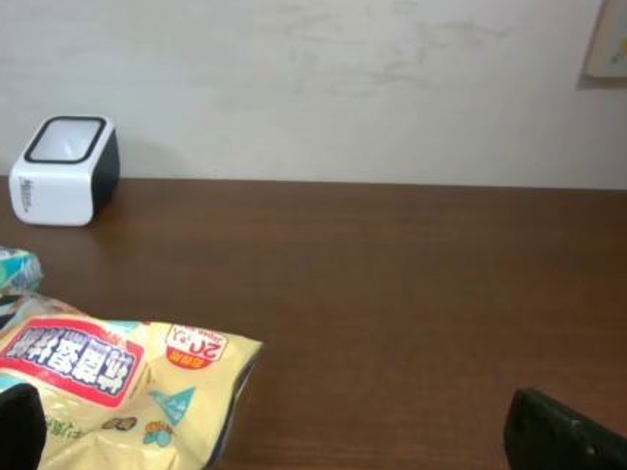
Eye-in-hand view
In this image, the depth of the spot at pixel (62, 325) is roughly twenty-eight centimetres.
The straight-line distance between the spot at pixel (212, 99) and the spot at pixel (62, 325) is thirty-seven centimetres.
Between the spot at pixel (407, 179) and the spot at pixel (555, 122), the distance is nineteen centimetres.
The spot at pixel (407, 179) sits sixty-four centimetres from the camera.
Measured point to point, the spot at pixel (281, 160) and the spot at pixel (132, 154) are nineteen centimetres apart.
The camera sees the spot at pixel (555, 122) at a depth of sixty-one centimetres.
The estimated depth of the spot at pixel (357, 325) from the camera is thirty-eight centimetres.
The spot at pixel (132, 154) has a depth from the camera of sixty centimetres.
